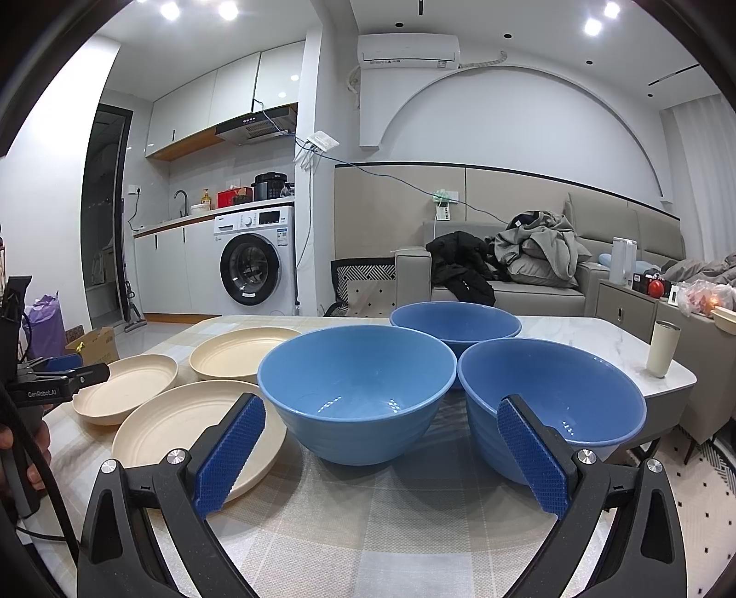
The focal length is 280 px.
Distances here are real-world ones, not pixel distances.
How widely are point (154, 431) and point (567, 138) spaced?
3168 millimetres

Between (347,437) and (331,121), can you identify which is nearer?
(347,437)

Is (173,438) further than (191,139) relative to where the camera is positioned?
No

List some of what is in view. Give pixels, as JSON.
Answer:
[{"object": "white tumbler", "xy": [662, 349]}]

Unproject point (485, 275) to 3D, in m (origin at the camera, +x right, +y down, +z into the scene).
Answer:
(0.684, -0.273, 1.754)

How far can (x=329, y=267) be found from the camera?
2308mm

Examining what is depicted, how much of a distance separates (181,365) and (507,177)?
255.4cm

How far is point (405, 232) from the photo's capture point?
91.13 inches

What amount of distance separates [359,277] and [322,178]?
0.898m

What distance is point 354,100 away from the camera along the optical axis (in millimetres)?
2118

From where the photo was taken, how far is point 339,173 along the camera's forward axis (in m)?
2.216

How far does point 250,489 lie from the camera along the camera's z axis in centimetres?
20.1

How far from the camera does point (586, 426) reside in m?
0.204

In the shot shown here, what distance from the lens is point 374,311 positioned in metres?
2.467

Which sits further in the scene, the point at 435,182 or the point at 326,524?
the point at 435,182

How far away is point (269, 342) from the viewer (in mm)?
532

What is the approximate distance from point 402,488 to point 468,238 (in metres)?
1.709

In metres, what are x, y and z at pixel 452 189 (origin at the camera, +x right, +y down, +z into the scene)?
(0.602, -1.077, 2.156)
